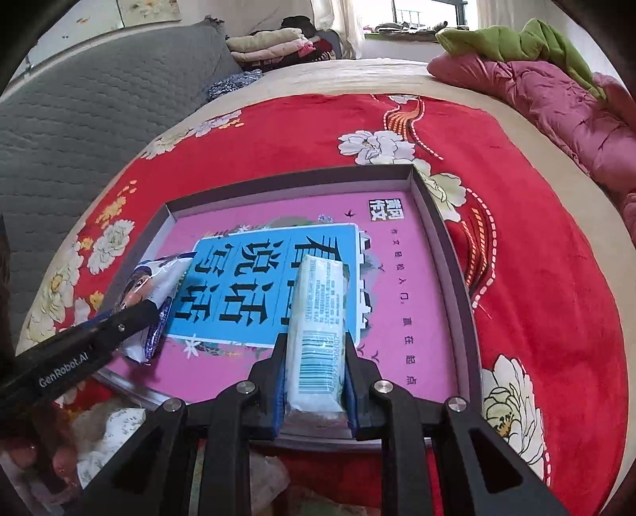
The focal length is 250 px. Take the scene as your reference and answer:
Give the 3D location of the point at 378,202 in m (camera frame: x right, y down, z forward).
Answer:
(0.060, -0.072, 0.220)

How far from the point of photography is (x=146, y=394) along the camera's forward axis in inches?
5.42

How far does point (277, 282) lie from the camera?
7.28 inches

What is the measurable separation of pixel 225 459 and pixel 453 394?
0.12 m

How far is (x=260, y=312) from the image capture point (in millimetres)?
171

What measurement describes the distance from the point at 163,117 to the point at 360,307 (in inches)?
40.64

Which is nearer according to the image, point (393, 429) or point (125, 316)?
point (393, 429)

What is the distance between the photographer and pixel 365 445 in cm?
8.6

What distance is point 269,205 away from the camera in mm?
249

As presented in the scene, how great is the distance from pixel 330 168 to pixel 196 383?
8.63 inches

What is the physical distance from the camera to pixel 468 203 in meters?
0.20

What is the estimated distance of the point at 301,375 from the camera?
0.287 feet

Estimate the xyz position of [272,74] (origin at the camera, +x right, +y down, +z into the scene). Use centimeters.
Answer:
(-23.3, -110.9, 97.3)

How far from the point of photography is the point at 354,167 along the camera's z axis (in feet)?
0.72

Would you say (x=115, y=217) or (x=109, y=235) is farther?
(x=115, y=217)

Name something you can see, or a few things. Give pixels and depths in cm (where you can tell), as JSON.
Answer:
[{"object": "grey quilted headboard", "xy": [99, 119]}, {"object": "barcode", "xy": [318, 362], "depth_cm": 8.9}]

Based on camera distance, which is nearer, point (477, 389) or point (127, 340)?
point (477, 389)

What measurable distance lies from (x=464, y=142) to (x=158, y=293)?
1.339 feet
